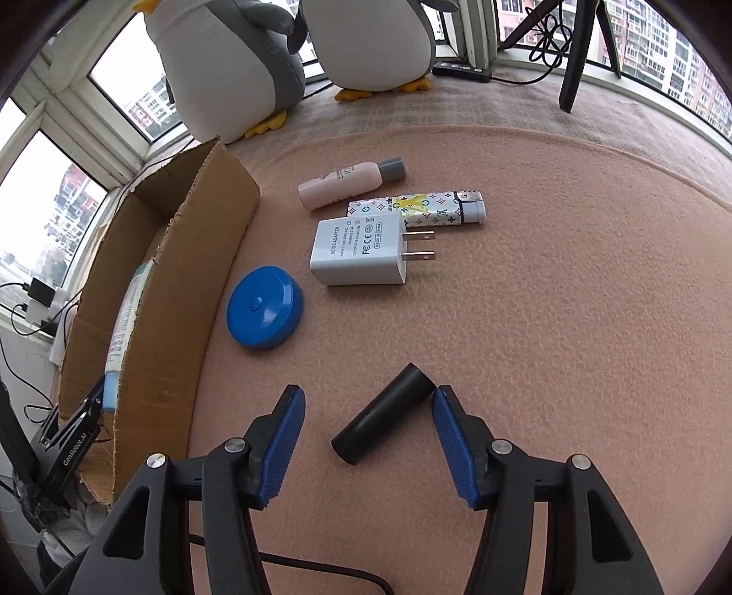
Compared with the cardboard box, is the spot at pixel <510, 94> closer to the camera?

No

distance the small pinkish bottle near <350, 186> and the spot at pixel <597, 317>
No need to be exact. Tell me briefly.

About 17 cm, straight-line.

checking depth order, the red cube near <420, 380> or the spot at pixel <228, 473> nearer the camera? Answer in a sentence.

I can't find the red cube in this picture.

If I'm looking through this camera, how far away is the pink blanket near <572, 321>? No need to be exact. Answer in a sentence.

The pink blanket near <572, 321> sits about 12 cm away.

